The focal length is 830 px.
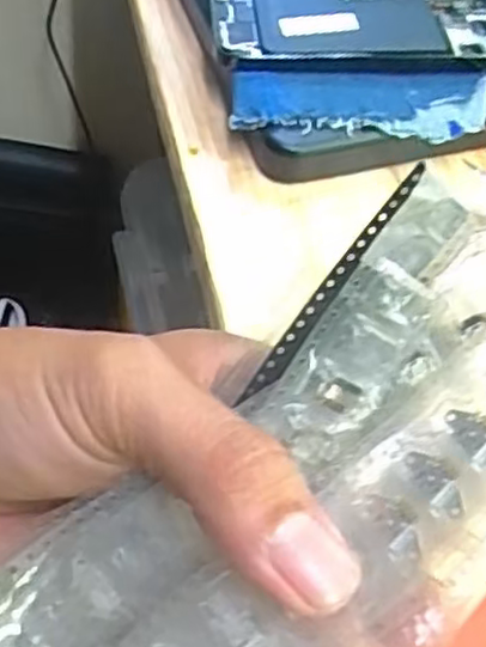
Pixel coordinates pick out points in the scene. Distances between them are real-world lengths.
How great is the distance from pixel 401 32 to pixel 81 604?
0.299 m

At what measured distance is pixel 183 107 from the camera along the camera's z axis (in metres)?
0.395

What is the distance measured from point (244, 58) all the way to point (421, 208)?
8.35 inches

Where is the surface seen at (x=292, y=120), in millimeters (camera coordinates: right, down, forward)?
(22, -89, 357)

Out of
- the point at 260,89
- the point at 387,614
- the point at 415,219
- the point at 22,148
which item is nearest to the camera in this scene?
the point at 387,614

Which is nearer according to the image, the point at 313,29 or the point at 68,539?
the point at 68,539

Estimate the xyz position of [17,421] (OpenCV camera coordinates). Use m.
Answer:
(-0.046, 0.020, 0.173)

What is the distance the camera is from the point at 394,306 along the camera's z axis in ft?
0.564

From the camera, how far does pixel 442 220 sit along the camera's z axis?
0.189 metres

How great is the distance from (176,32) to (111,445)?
30.3 centimetres

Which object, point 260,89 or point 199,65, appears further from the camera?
point 199,65

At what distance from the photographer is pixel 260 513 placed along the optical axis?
0.160 meters

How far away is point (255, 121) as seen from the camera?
14.13 inches

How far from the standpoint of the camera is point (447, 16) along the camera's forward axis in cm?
39.1

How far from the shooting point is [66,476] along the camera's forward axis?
0.179m

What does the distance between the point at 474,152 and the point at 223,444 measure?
274 mm

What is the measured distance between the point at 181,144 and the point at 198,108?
0.025m

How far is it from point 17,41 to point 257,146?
0.671 metres

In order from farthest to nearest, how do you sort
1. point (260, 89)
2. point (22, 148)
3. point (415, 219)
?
point (22, 148), point (260, 89), point (415, 219)

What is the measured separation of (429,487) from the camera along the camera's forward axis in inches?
6.44

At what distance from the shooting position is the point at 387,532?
0.543 ft

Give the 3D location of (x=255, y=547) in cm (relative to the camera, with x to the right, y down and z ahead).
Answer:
(0.3, 4.2, 15.9)
